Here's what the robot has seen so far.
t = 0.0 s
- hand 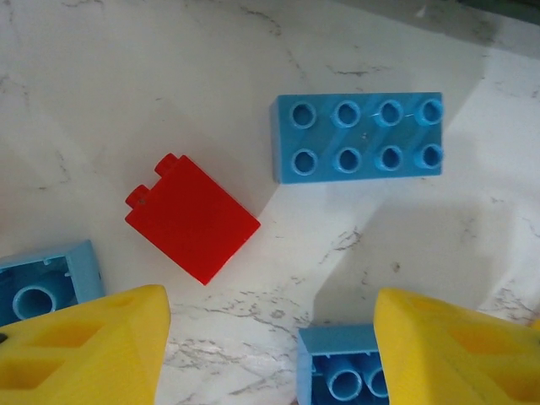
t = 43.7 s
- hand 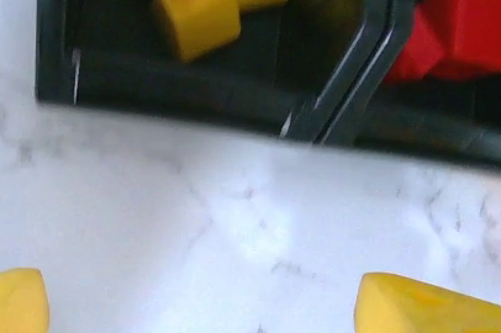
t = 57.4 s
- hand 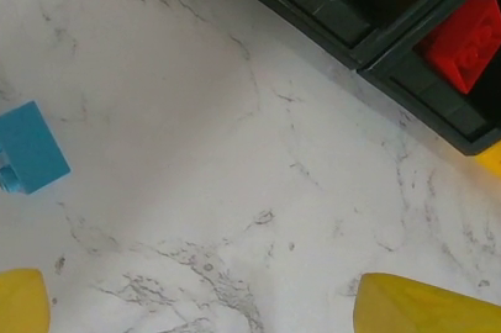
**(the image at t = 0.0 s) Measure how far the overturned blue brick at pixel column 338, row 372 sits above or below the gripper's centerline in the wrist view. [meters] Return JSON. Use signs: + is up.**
{"up_m": -0.047}

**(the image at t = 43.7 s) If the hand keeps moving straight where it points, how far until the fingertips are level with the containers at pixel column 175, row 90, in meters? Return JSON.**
{"answer_m": 0.112}

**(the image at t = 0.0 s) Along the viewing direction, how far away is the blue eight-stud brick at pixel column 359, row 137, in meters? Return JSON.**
{"answer_m": 0.119}

